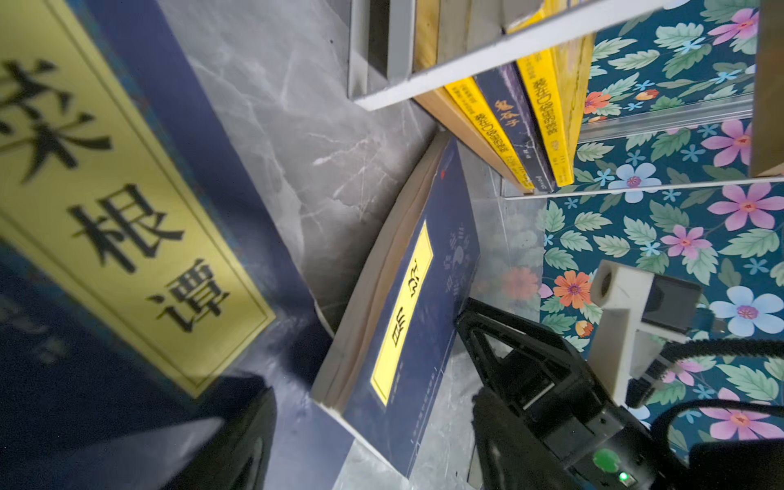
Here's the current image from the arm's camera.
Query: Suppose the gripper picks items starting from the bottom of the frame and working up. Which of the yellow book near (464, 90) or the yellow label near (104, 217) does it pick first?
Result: The yellow label
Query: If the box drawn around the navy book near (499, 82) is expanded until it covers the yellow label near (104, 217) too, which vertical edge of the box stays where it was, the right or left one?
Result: Right
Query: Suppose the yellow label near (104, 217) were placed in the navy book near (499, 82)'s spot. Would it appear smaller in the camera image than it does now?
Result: Yes
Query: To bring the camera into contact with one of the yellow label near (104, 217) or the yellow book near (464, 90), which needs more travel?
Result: The yellow book
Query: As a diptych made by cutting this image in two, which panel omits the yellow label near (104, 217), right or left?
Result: Right
